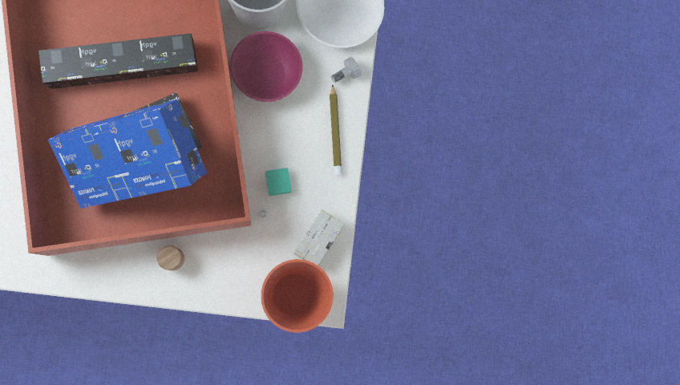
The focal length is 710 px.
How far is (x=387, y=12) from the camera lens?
5.720ft

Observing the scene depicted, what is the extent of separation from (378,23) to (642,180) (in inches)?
42.06

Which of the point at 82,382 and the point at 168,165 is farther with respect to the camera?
the point at 82,382

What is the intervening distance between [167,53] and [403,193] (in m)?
0.880

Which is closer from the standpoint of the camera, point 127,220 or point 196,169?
point 196,169

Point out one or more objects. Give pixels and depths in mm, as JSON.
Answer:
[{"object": "cup", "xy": [297, 295], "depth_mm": 927}, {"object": "box", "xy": [129, 155], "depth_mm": 823}, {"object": "block", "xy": [278, 181], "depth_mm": 932}, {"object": "pencil", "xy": [335, 132], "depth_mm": 955}]

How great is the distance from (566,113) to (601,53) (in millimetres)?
186

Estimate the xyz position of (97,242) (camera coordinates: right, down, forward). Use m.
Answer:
(-0.287, 0.059, 0.840)

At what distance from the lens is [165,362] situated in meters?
1.581

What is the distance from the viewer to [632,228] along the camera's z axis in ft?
5.693

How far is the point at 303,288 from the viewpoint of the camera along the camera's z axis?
929 mm

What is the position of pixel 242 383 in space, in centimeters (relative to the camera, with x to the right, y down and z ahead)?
(-21.8, 42.8, 159.2)

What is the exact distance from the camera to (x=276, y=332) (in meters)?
1.615

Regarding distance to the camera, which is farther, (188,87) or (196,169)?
(188,87)

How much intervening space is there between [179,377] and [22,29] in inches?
35.81

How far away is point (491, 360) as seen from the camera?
1.657m

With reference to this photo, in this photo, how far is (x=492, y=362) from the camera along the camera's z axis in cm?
165.7

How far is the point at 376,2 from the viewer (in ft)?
3.214
